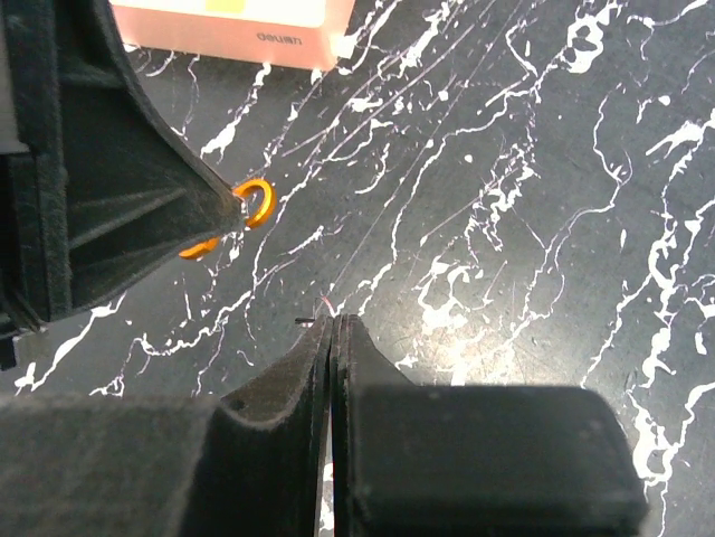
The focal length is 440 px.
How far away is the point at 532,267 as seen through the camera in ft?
0.848

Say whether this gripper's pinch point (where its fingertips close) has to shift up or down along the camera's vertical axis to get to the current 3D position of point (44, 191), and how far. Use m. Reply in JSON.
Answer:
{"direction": "up", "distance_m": 0.034}

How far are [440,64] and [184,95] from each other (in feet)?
0.606

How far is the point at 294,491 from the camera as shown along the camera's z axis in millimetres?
69

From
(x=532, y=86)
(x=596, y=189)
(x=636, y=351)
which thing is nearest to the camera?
(x=636, y=351)

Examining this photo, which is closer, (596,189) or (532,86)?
(596,189)

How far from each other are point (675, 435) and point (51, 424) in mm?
283

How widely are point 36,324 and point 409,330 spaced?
192mm

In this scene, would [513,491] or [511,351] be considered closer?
[513,491]

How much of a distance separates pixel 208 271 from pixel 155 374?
72mm

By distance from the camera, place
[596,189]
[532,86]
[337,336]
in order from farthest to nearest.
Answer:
1. [532,86]
2. [596,189]
3. [337,336]

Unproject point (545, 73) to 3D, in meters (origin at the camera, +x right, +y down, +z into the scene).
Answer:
(0.123, -0.130, 0.285)

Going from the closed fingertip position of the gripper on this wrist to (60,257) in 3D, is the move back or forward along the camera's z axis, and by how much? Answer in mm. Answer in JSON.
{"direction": "back", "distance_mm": 43}

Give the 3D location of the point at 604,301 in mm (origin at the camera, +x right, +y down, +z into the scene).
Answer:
(141, 16, 249)

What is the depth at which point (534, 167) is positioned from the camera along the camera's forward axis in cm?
27.2

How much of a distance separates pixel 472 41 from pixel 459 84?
0.034m

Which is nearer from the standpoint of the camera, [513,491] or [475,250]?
[513,491]

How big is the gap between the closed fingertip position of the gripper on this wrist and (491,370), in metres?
0.135

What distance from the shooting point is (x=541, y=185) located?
269 millimetres

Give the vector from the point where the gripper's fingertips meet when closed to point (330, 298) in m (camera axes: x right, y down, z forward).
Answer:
(-0.009, -0.001, 0.121)

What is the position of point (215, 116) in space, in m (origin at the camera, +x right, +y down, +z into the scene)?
(-0.102, -0.111, 0.312)

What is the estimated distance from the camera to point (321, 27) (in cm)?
27.0

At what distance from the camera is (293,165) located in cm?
29.5

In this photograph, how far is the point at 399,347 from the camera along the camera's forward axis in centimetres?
25.8

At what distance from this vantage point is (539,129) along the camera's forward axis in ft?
0.910

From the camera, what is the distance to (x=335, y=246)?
10.94 inches

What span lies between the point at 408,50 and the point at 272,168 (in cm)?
12.5
